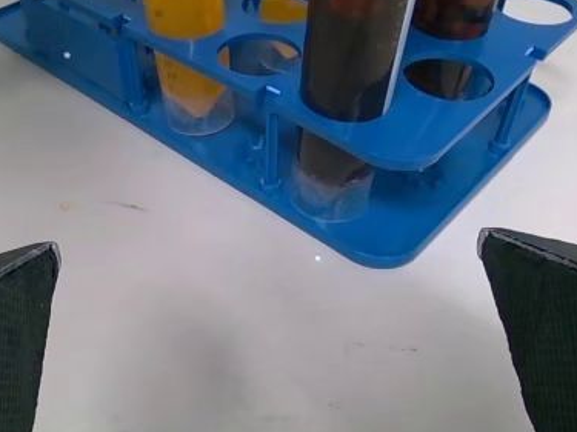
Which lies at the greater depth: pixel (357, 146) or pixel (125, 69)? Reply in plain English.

For pixel (357, 146) versus pixel (125, 69), the deeper object is pixel (125, 69).

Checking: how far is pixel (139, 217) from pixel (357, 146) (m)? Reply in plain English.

The 3D distance between pixel (139, 217) and pixel (357, 146) comes to 0.082 m.

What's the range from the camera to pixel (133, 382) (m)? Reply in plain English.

Pixel (133, 382) sits 0.162 m from the camera.

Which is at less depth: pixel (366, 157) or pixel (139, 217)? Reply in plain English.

In the comparison between pixel (366, 157) and pixel (139, 217), the closer to the camera is pixel (366, 157).

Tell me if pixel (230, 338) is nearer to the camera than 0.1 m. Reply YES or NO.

NO

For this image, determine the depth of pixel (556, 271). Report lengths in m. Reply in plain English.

Measured from the camera, pixel (556, 271) is 0.086 m away.

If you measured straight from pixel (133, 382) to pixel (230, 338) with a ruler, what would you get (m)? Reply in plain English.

In the real scene, pixel (133, 382) and pixel (230, 338) are separated by 0.030 m, point to point.

